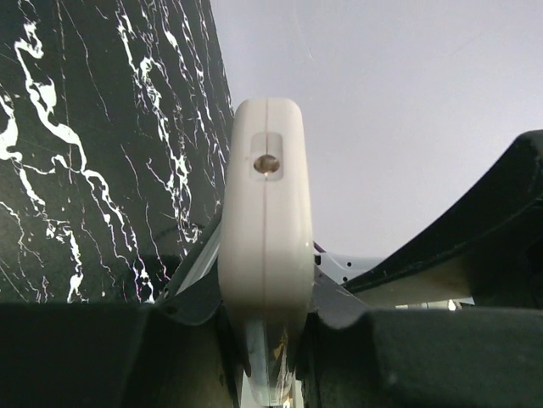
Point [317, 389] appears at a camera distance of 6.7 cm.
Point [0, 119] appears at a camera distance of 19.0 cm.
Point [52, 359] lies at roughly 3.1 cm from the camera.
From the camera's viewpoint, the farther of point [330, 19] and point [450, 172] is point [450, 172].
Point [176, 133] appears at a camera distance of 39.1 cm.
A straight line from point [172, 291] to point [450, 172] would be 57.4 cm long.
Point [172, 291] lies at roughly 37.1 cm from the camera.
